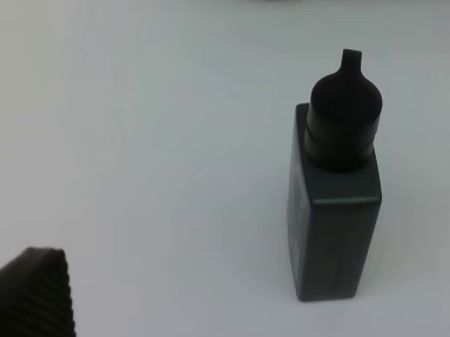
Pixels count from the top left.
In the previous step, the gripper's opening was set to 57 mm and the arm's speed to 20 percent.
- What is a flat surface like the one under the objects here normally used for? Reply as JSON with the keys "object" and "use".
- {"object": "flat surface", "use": "placing things on"}
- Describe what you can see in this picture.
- A plain, pale surface fills most of the view. On the right is an object with a rectangular body, a rounded top and a narrow tip. Dark shapes are partly visible at the lower left corner and along the top edge.
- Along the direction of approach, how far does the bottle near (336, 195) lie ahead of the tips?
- 0.151 m.
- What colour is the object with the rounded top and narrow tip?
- It is black.
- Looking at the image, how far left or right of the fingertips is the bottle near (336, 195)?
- Right 0.019 m.
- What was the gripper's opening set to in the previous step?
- The gripper's opening was set to 57 mm.
